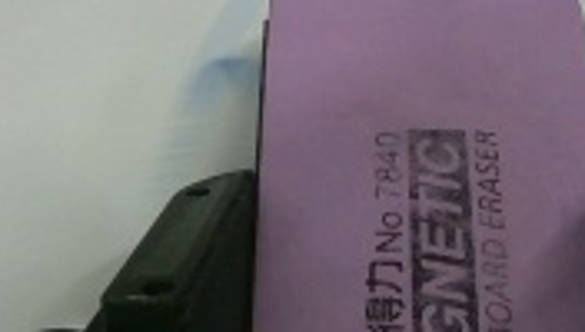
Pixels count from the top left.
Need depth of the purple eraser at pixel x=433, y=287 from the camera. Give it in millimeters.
84 millimeters
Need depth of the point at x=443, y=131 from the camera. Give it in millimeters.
94 millimeters
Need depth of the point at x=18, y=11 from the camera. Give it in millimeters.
158 millimeters
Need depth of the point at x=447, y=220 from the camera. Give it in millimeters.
88 millimeters
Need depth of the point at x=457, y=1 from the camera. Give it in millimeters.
103 millimeters
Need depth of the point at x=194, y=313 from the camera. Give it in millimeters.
71 millimeters
